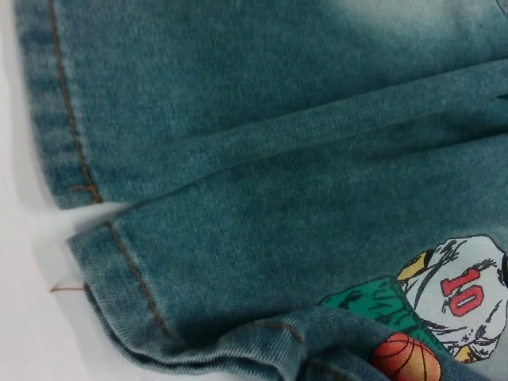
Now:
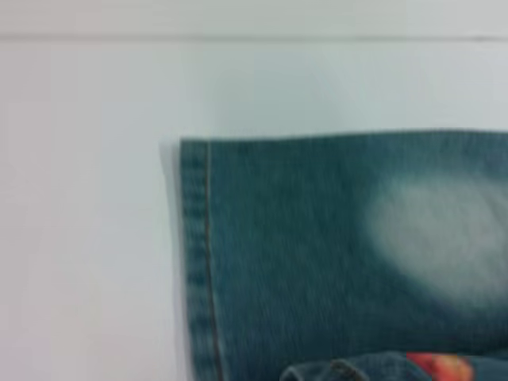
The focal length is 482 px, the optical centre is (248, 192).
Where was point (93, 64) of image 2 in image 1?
out of view
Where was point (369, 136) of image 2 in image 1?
out of view
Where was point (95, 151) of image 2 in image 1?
out of view
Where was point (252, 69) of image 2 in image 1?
out of view
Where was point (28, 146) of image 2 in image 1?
out of view
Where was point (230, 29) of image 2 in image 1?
out of view
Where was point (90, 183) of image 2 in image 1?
out of view
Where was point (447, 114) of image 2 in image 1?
out of view
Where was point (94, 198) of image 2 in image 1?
out of view
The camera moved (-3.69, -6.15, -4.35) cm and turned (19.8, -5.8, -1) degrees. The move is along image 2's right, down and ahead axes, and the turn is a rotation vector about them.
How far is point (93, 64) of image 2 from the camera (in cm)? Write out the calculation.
Match in image 1: out of view, so can't triangulate
Depth ≈ 32.2 cm
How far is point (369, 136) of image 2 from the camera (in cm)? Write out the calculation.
Match in image 1: out of view, so can't triangulate
Depth ≈ 35.5 cm
